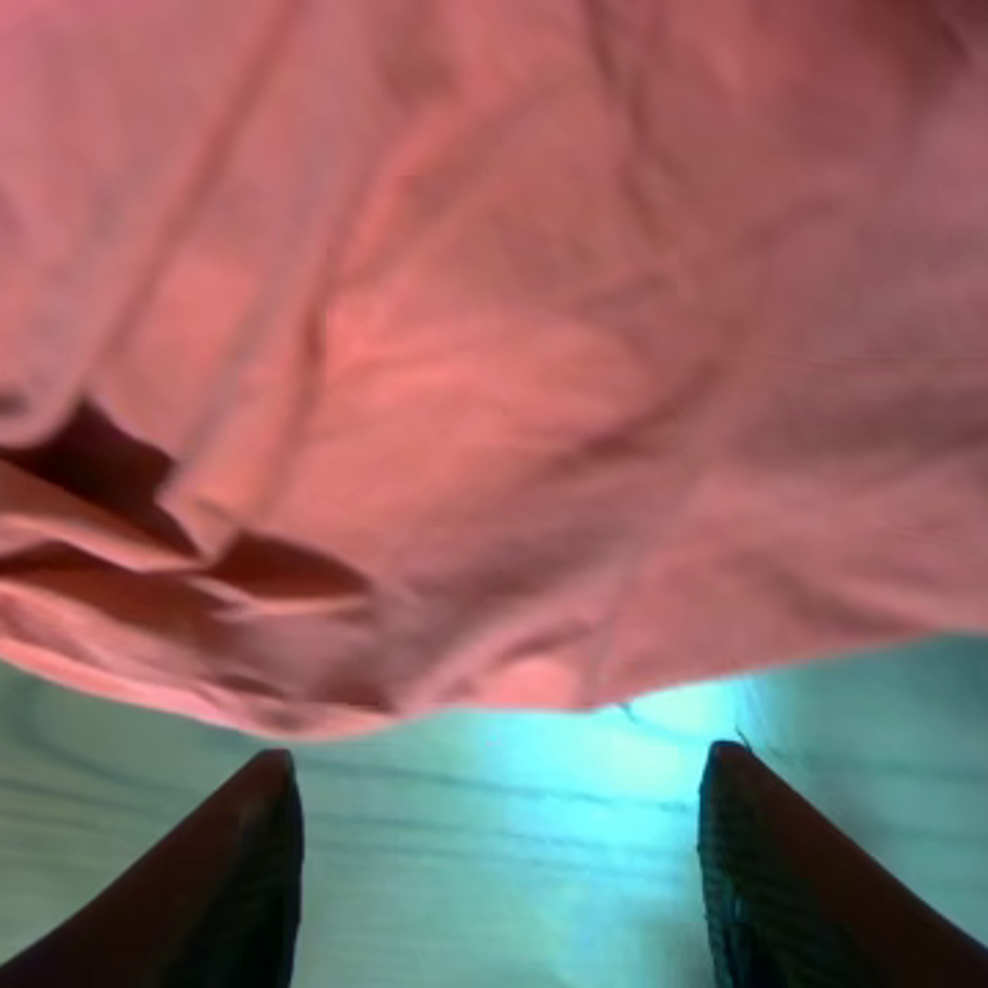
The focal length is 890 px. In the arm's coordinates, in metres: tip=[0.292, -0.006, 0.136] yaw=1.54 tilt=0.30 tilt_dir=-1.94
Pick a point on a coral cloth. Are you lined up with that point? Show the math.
Coral cloth: at (352, 366)
Going straight down, the gripper lands at: (648, 468)
Error right in the image ~ -0.083 m
Error up in the image ~ 0.017 m
Image right, in the arm's axes = (cos(yaw), sin(yaw)) = (cos(1.54), sin(1.54)) = (0.031, 1.000)
Image up, in the arm's axes = (-sin(yaw), cos(yaw)) = (-1.000, 0.031)
Move = error right * image right + error up * image up = -0.083 * (0.031, 1.000) + 0.017 * (-1.000, 0.031) = (-0.020, -0.082) m
Goal = tip + move = (0.292, -0.006) + (-0.020, -0.082) = (0.272, -0.088) m
Distance to move = sqrt((-0.020)**2 + (-0.082)**2) = 0.084 m
Lined up (within 0.02 m)? 0.084 >= 0.02, so no
